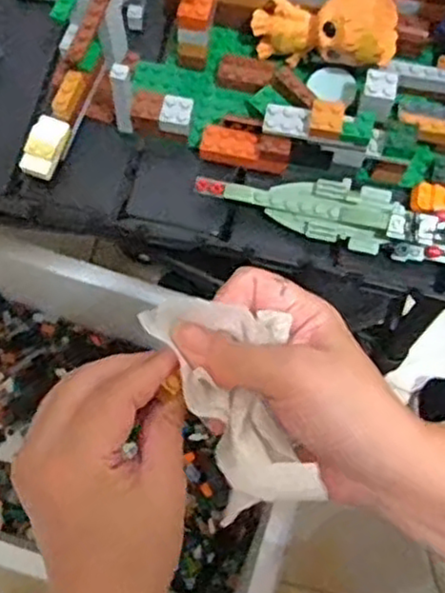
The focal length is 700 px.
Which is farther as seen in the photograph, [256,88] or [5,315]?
[5,315]

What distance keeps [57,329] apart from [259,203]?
50.2 cm

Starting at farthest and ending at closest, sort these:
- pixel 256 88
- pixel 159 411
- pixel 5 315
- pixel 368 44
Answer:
1. pixel 5 315
2. pixel 256 88
3. pixel 368 44
4. pixel 159 411

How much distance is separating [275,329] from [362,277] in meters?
0.088

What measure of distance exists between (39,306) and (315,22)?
529 mm

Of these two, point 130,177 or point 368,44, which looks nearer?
point 368,44

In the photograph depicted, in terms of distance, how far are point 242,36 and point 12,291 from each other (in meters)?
0.485

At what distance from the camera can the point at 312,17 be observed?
401mm

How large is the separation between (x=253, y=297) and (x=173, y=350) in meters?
0.054

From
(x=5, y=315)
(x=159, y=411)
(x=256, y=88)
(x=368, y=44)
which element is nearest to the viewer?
(x=159, y=411)

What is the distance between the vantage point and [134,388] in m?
0.295

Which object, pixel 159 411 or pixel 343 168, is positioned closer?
pixel 159 411

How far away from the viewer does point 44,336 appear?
826 millimetres

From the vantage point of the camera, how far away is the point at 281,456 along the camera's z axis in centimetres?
30.7

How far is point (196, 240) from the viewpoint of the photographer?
0.396 meters

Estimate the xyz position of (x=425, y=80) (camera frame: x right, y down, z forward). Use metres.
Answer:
(0.113, -0.118, 0.410)

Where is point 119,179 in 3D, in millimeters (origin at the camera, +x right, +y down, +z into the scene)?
(-60, -66, 419)

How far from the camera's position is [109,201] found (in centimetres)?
41.7

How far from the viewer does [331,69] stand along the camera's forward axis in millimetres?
414

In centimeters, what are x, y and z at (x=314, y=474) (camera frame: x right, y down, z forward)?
(4.0, 7.7, 29.6)

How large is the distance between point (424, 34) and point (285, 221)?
133 millimetres

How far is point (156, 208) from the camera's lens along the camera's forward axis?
41.5 cm

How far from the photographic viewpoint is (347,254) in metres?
0.391
